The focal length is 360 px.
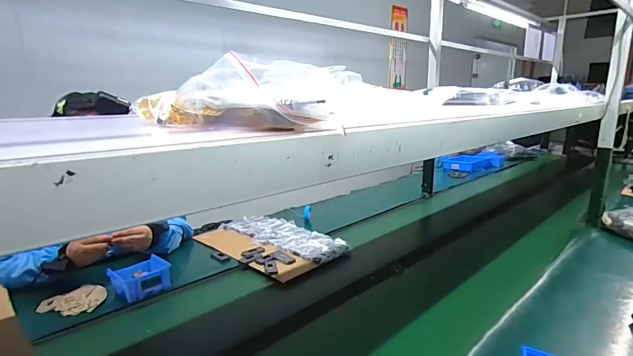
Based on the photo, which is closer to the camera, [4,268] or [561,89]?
[4,268]

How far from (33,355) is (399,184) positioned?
77.66 inches

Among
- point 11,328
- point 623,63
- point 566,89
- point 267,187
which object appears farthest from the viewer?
point 566,89

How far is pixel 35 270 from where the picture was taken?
1048 mm

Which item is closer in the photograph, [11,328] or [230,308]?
[11,328]

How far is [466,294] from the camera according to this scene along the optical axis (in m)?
0.91

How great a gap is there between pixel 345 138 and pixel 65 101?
3.660 ft

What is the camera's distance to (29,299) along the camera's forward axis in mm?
931

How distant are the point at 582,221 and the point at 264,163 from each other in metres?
1.62

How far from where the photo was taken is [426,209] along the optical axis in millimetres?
1843

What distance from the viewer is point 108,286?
99.0 centimetres

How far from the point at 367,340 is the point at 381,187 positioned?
4.185 feet

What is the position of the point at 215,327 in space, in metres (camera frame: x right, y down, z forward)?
(-0.257, 0.378, 0.916)

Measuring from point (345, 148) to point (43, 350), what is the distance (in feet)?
2.65

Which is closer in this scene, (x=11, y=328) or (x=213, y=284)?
(x=11, y=328)

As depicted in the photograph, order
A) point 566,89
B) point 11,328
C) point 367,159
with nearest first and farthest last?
point 367,159 < point 11,328 < point 566,89

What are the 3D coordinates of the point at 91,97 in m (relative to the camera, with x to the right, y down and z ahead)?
(-0.676, -0.242, 1.089)

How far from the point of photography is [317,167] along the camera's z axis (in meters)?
0.35

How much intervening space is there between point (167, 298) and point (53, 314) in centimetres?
26.0

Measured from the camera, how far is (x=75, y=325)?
2.900 ft

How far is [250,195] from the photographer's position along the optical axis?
308mm

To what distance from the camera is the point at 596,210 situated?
1.40 meters

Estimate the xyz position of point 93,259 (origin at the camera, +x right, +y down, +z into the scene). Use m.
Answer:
(-0.640, 0.233, 1.037)
